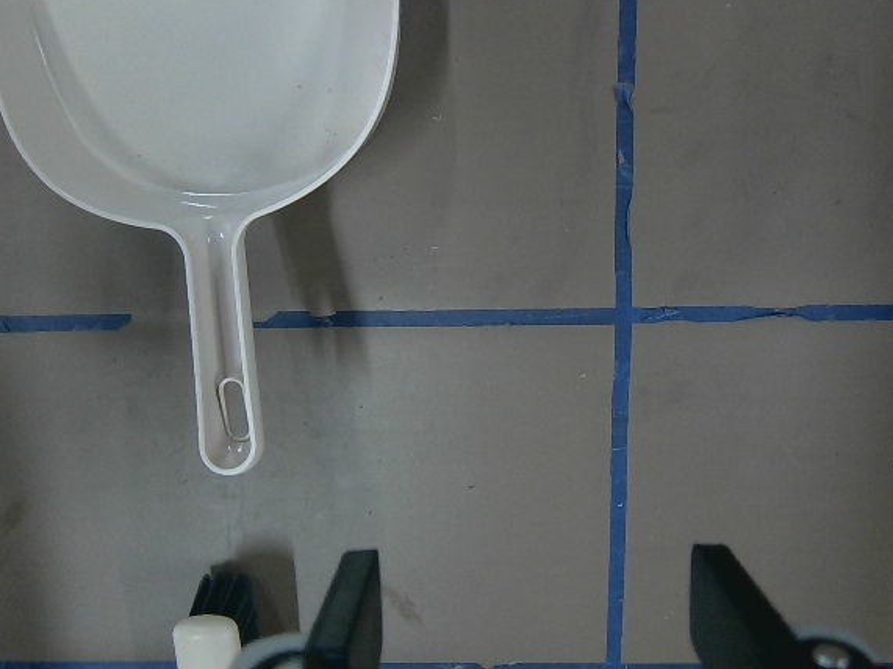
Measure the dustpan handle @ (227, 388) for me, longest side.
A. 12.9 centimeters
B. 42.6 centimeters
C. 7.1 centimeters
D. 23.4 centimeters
A
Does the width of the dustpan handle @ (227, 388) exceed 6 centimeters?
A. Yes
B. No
B
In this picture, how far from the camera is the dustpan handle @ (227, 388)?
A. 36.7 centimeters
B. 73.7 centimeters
A
